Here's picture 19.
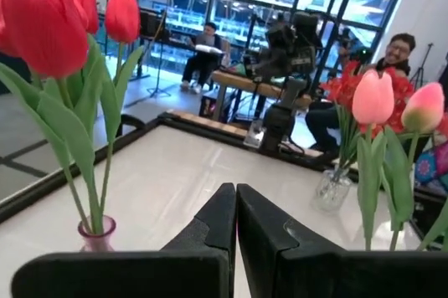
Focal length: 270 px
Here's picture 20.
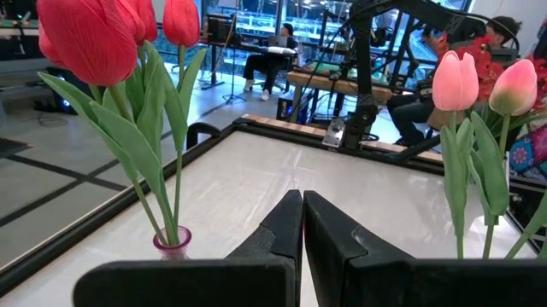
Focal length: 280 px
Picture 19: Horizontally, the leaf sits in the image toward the left.
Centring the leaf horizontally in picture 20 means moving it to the left.
